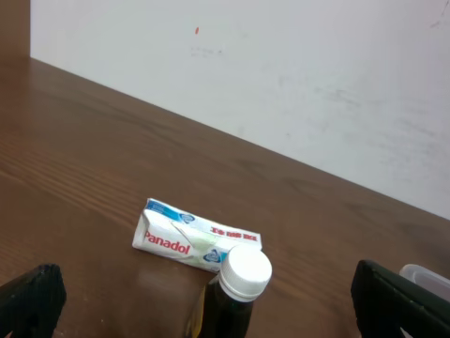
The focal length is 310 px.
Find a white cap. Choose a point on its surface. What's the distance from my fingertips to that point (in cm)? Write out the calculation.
Where the fingertips would meet: at (198, 278), depth ≈ 9.5 cm
White cap: at (246, 272), depth ≈ 18.2 cm
Forward = object depth - fingertip depth = 18.2 - 9.5 = 8.7 cm
Right of the fingertips ≈ 2.8 cm
Down from the fingertips ≈ 2.8 cm
Total distance = √(forward² + right² + down²) = √(8.7² + 2.8² + 2.8²) = 9.6 cm
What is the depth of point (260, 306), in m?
0.301
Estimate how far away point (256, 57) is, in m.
0.556
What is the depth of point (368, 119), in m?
0.548
